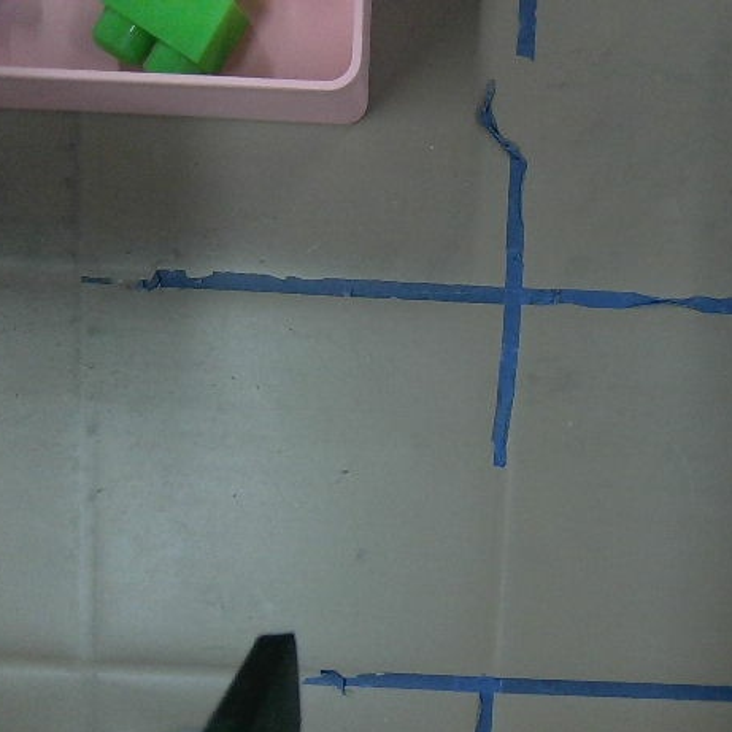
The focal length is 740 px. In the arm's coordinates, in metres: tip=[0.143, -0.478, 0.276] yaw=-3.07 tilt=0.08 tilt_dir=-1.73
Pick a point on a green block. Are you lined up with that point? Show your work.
Green block: at (165, 27)
Going straight down, the gripper lands at: (477, 460)
Offset right in the picture ≈ -0.158 m
Offset up in the picture ≈ 0.236 m
Picture right, in the arm's axes = (cos(yaw), sin(yaw)) = (cos(-3.07), sin(-3.07)) = (-0.997, -0.072)
Picture up, in the arm's axes = (-sin(yaw), cos(yaw)) = (0.072, -0.997)
Move = offset right · picture right + offset up · picture up = -0.158 · (-0.997, -0.072) + 0.236 · (0.072, -0.997) = (0.175, -0.224) m
Target = tip + move = (0.143, -0.478) + (0.175, -0.224) = (0.318, -0.702) m
Length of the move = √(0.175² + (-0.224)²) = 0.284 m
Lined up (within 0.02 m)? 0.284 ≥ 0.02, so no
